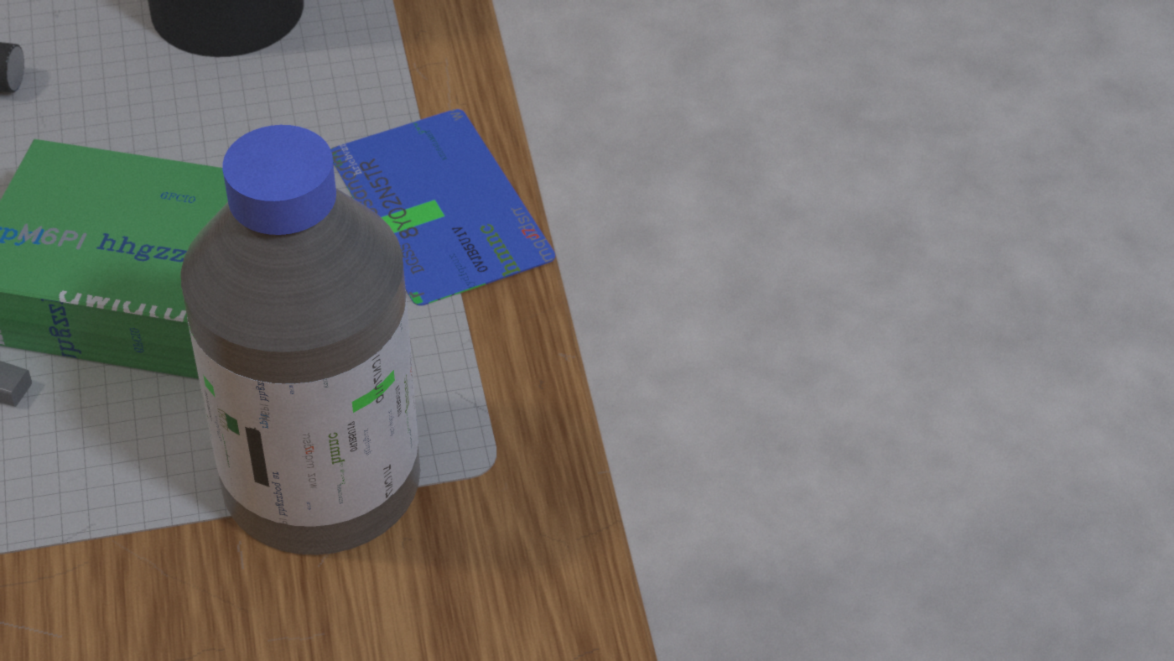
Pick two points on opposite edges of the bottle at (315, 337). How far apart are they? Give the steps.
Real size ~ 6.2 cm
Edge pixels: (193, 349), (408, 329)
Size in pixels = sqrt((408 - 193)**2 + (349 - 329)**2) = 216 px
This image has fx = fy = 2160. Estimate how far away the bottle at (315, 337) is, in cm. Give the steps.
Distance = focal length * real size / size in pixels = 2160 * 6.2 / 216 = 62.0 cm
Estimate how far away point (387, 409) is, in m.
0.640
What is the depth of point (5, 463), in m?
0.696
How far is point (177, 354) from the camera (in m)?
0.712
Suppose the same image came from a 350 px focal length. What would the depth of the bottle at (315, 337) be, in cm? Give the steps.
Distance = focal length * real size / size in pixels = 350 * 6.2 / 216 = 10.0 cm
